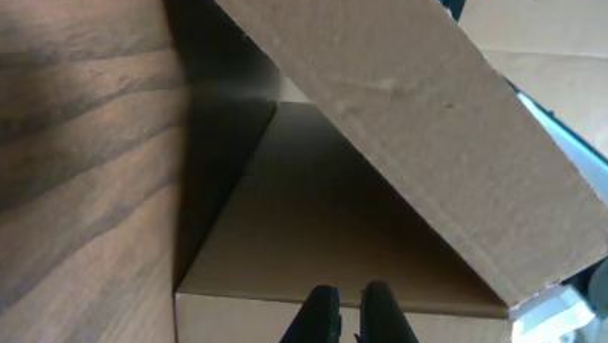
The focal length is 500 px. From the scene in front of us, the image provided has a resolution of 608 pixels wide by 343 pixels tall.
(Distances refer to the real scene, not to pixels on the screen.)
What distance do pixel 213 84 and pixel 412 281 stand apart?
9.4 centimetres

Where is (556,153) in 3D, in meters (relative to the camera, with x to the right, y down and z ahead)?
(0.060, -0.004, 0.114)

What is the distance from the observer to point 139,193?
0.407 ft

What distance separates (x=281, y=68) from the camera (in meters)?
0.117

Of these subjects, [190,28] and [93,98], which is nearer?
[93,98]

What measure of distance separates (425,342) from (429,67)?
0.082 metres

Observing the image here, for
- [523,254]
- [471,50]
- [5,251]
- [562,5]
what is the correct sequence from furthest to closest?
[562,5], [523,254], [471,50], [5,251]

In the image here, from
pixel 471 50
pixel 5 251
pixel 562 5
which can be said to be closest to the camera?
pixel 5 251

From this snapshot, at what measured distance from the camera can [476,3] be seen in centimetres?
91.5

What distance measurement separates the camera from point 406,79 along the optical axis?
0.370 feet

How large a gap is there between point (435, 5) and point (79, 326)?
0.098m

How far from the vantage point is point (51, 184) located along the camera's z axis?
0.089 meters

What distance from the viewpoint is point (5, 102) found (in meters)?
0.075

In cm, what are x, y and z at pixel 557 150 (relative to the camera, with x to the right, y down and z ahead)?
(6.0, -0.5, 11.4)

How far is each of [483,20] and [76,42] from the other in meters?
0.958

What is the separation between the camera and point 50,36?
0.275 ft

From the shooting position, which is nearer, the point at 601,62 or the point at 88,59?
the point at 88,59

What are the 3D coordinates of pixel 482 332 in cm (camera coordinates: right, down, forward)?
(5.1, 4.6, 14.2)

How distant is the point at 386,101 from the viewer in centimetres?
11.6

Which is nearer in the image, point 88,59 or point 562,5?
point 88,59

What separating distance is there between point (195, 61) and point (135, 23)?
4.3 cm

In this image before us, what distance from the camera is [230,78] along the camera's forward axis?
0.665 ft
